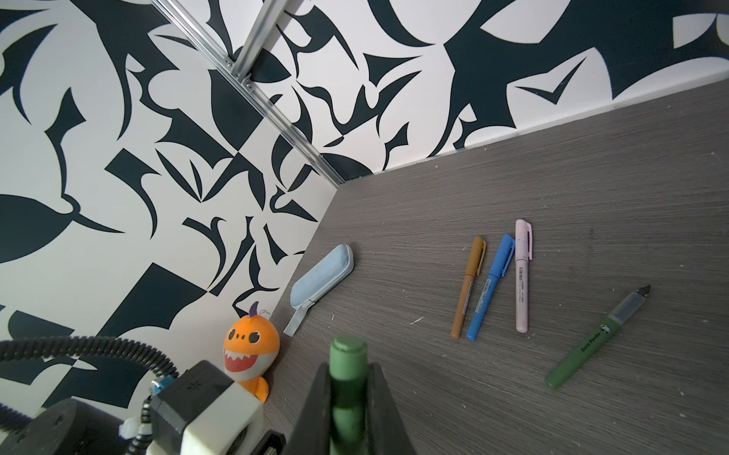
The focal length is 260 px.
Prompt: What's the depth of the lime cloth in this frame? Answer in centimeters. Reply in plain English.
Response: I can't find the lime cloth in this picture.

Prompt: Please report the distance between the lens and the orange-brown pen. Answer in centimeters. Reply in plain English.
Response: In camera coordinates, the orange-brown pen has a depth of 34.2 cm.

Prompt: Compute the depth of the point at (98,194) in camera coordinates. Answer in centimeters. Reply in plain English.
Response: The point at (98,194) lies at roughly 51.9 cm from the camera.

